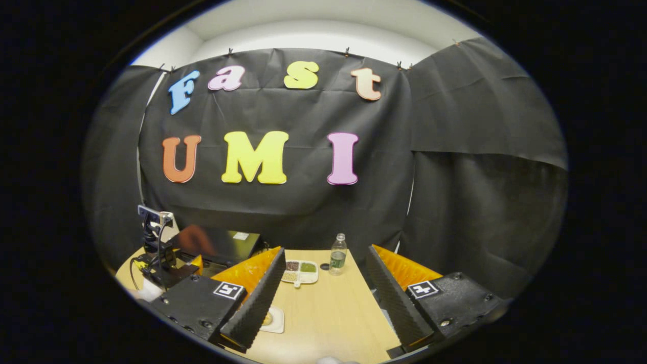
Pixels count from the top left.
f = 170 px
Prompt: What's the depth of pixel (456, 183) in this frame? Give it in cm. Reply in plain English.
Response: 55.5 centimeters from the camera.

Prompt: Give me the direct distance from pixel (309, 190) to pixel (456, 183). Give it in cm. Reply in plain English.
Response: That's roughly 72.2 centimeters.

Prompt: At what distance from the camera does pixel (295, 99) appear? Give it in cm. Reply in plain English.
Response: Depth: 73.6 centimeters.

